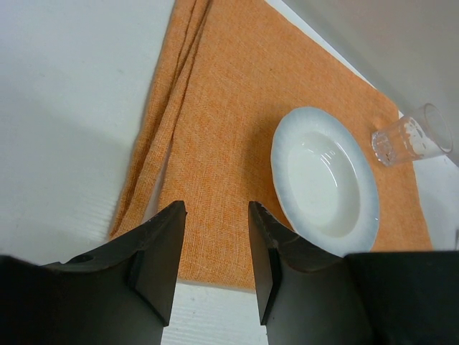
In this picture, the orange placemat at [237, 66] is left of the gripper or right?

Right.

From the tips of the fingers, how far forward along the approach axis is the orange placemat at [237, 66], in cm?

Around 22.3 centimeters.

